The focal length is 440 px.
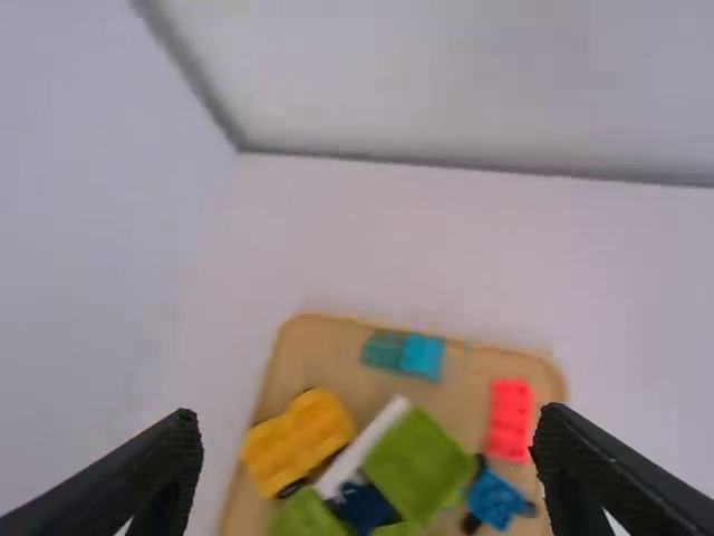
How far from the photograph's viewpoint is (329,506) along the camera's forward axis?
34.1 centimetres

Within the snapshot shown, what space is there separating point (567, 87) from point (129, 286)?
0.442 m

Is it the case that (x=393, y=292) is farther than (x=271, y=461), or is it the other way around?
(x=393, y=292)

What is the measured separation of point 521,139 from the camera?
451 millimetres

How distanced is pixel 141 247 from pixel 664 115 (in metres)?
0.500

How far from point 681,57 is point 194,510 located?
1.813ft

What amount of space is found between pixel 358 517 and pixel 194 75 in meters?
0.462

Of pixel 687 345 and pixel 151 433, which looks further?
pixel 687 345

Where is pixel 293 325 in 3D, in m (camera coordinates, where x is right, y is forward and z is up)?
(-0.074, 0.441, -0.054)

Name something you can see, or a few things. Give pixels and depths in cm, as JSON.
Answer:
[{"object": "white bar", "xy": [368, 448], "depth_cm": 34.1}]

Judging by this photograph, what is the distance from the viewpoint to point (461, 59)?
0.383 metres

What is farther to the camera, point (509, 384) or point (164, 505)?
point (509, 384)

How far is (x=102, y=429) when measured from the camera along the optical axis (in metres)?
0.399

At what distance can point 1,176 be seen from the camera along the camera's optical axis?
0.299 m

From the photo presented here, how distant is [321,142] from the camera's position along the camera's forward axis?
1.760ft

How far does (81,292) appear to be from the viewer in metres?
0.367

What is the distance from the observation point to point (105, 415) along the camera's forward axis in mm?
402

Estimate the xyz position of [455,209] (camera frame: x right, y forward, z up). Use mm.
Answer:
(95, 463, 67)
